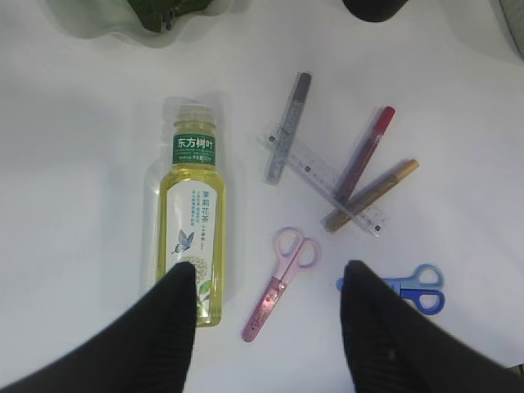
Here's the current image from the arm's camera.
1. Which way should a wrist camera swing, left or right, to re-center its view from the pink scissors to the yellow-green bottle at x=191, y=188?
left
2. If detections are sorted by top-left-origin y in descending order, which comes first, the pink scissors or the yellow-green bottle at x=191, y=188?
the pink scissors
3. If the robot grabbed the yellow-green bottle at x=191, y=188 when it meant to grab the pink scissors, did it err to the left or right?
left
